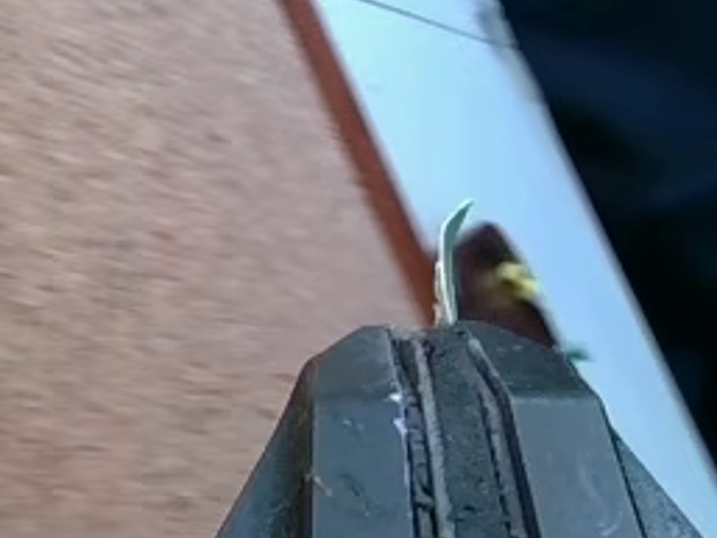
The camera sees the small dark reddish-brown dish seen at column 497, row 285 at a depth of 36.8 centimeters.
Measured from the camera, the surface at column 51, row 188 sits behind the surface at column 497, row 480 by 8.6 centimeters.
The distance between the lens and the surface at column 115, row 101 is 18.2 centimeters.
In camera coordinates, the surface at column 302, row 308 has a depth of 21.2 centimeters.
Along the camera's viewing axis, the surface at column 18, row 26 is 16.5 centimeters out.
